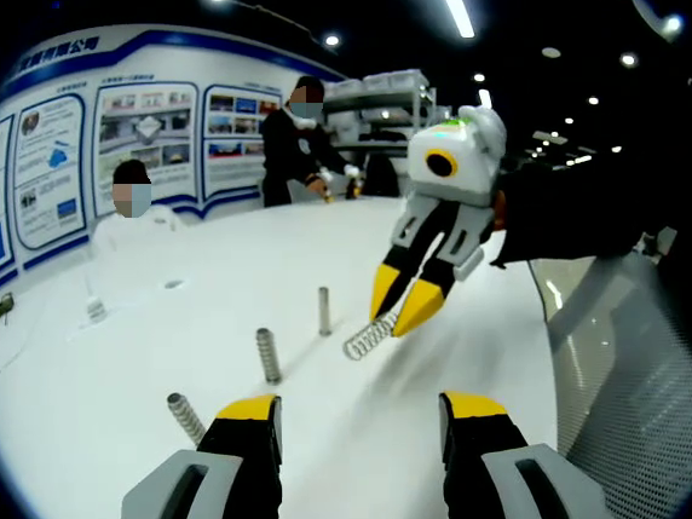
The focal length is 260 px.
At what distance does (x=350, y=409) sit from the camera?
18.7cm

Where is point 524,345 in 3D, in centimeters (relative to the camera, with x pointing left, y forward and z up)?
(-22.0, 24.7, -10.3)

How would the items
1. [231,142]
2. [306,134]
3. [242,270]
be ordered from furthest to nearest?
[231,142]
[306,134]
[242,270]

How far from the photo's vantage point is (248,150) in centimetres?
226.4

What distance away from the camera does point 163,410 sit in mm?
159

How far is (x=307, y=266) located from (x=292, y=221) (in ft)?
1.537

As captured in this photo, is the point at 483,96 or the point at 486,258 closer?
the point at 486,258

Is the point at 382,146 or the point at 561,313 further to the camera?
the point at 382,146

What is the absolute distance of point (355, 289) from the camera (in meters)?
0.400

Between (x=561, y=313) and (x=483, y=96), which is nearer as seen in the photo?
(x=561, y=313)

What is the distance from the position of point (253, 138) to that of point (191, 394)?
102.38 inches

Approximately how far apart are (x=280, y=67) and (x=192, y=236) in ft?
8.428

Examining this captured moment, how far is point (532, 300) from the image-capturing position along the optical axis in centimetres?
35.4

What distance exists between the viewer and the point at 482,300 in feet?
1.183

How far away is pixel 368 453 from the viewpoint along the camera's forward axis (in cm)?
14.6

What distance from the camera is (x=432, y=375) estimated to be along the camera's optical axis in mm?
222

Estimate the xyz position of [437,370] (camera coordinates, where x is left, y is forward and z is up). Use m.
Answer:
(-0.091, 0.228, -0.110)

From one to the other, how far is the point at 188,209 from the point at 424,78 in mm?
2586

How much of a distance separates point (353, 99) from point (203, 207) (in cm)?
188.1

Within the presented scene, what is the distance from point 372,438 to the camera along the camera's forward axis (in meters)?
0.159

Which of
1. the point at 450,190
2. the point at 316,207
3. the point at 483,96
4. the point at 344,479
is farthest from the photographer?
the point at 483,96

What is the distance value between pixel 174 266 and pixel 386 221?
0.709m

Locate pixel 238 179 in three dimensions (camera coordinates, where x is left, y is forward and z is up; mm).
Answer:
(1040, 2266, 786)
